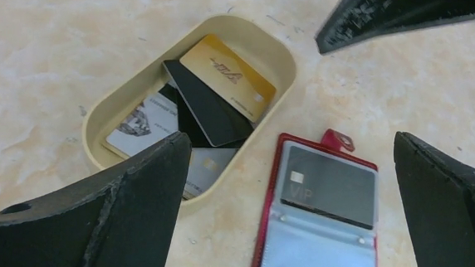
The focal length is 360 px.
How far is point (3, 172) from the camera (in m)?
0.240
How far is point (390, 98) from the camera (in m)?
0.420
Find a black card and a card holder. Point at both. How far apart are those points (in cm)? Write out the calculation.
Black card: pixel (224, 124), depth ≈ 29.6 cm
Card holder: pixel (315, 259), depth ≈ 27.6 cm
Offset across the image ≈ 12.6 cm
Depth offset = 29.6 - 27.6 = 2.0 cm
Distance = √(offset across the image² + depth offset²) = √(12.6² + 2.0²) = 12.8 cm
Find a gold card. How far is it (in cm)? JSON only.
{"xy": [213, 61], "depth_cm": 32.8}
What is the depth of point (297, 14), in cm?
44.3
